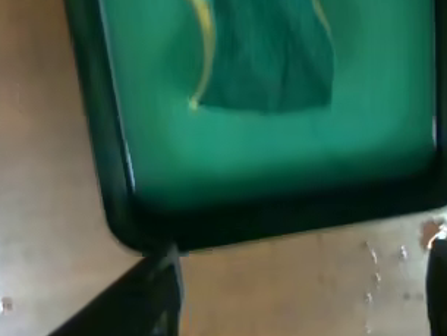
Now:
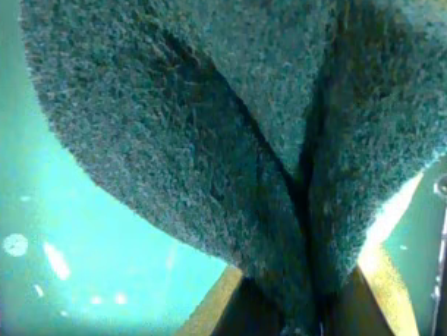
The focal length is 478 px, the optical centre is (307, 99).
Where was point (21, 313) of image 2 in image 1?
[146, 168]
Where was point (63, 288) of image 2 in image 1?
[177, 142]
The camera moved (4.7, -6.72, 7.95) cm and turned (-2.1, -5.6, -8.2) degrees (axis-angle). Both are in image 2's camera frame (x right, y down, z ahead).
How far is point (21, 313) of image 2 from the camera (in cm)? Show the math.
Same point in image 1: (146, 168)
Lens distortion: small
With the camera's turn undone = (146, 168) rotated by (2.1, 5.6, 8.2) degrees = (190, 129)
Parallax in y = 129 - 313 = -184 px
Pixels from centre = 129 - 99 = 30 px
Depth = (focal length × move down - pixels from centre × move ahead) / parallax = (478 × (-6.72) - 30 × 7.95) / (-184) = (-3212.16 - 238.5) / (-184) = -3450.66 / (-184) = 18.8 cm
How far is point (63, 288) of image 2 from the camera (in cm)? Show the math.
Same point in image 1: (177, 142)
Lens distortion: small
With the camera's turn undone = (177, 142) rotated by (2.1, 5.6, 8.2) degrees = (223, 108)
Parallax in y = 108 - 288 = -180 px
Pixels from centre = 108 - 99 = 9 px
Depth = (focal length × move down - pixels from centre × move ahead) / parallax = (478 × (-6.72) - 9 × 7.95) / (-180) = (-3212.16 - 71.55) / (-180) = -3283.71 / (-180) = 18.2 cm
